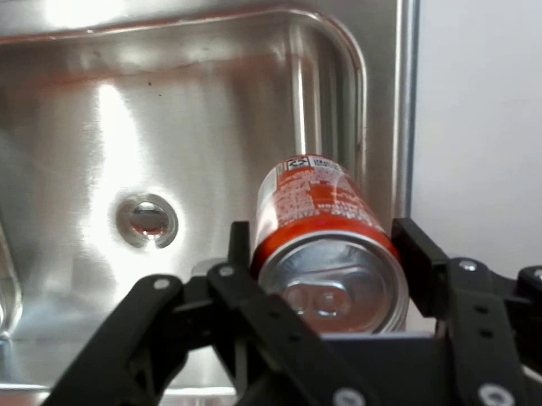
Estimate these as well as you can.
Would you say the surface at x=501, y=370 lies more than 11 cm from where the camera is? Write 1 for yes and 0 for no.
0
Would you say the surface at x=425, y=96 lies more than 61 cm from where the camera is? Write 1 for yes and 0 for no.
0
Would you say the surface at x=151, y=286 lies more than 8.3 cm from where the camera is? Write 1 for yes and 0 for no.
1
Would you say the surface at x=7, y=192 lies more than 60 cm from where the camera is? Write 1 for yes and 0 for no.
0
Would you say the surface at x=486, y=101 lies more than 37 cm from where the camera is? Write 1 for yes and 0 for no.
0
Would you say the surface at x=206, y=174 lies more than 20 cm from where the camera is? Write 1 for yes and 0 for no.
1
